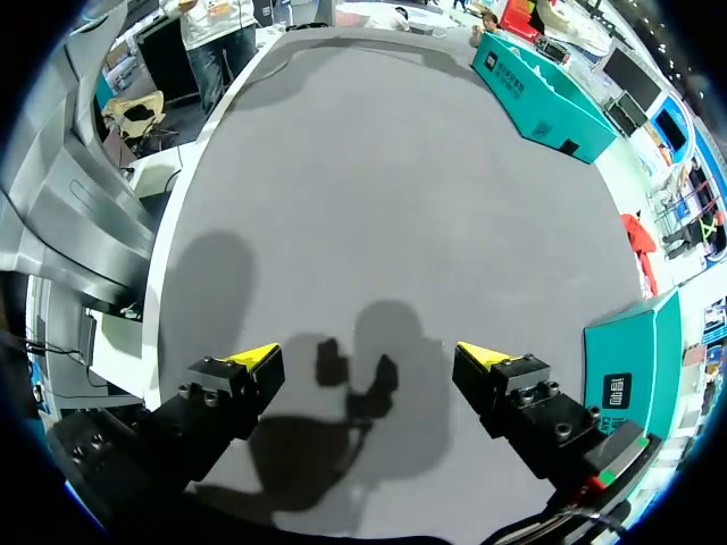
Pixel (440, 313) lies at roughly 25.4cm from the camera.
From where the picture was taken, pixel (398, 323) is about 24.8cm away.
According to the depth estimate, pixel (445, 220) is 29.5cm from the camera.
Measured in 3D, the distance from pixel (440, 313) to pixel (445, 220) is 12.0cm.
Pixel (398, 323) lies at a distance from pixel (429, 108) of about 39.2cm.
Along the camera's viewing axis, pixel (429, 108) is 38.1cm out.
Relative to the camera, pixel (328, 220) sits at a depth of 28.3cm.
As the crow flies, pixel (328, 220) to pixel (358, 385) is 18.9cm.
